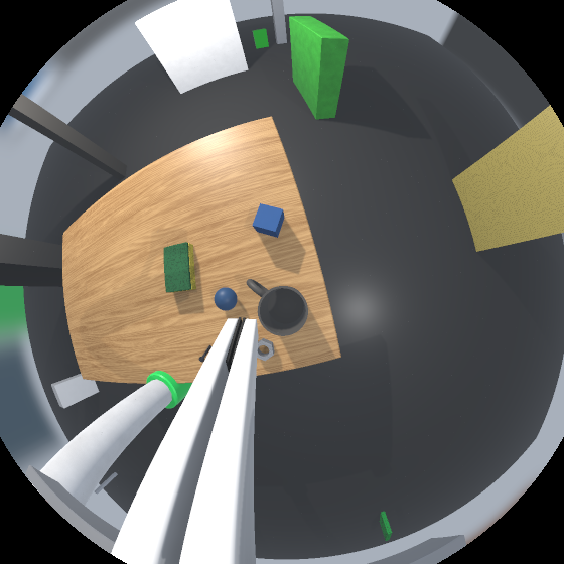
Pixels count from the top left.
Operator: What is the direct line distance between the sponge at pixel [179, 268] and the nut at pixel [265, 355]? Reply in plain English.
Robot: I'd say 21.8 cm.
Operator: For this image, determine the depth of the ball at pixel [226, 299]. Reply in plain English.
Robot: 31.0 cm, roughly.
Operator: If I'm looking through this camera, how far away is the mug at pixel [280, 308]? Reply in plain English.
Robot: Depth: 33.8 cm.
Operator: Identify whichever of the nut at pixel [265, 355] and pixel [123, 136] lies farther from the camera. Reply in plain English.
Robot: Probably pixel [123, 136].
